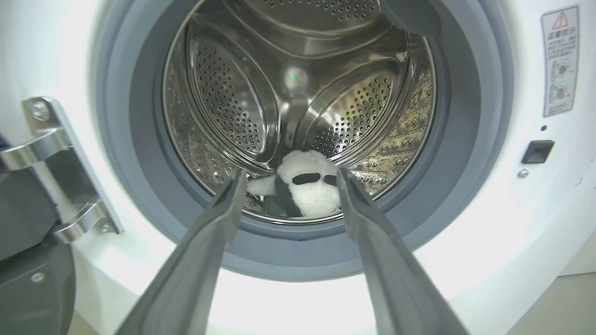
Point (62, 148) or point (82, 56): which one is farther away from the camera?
Point (62, 148).
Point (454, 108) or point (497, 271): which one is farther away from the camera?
Point (497, 271).
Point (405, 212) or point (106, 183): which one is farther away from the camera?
Point (405, 212).
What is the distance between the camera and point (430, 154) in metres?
It's roughly 0.235 m from the lens.
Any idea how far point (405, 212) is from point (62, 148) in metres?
Straight line: 0.331 m.
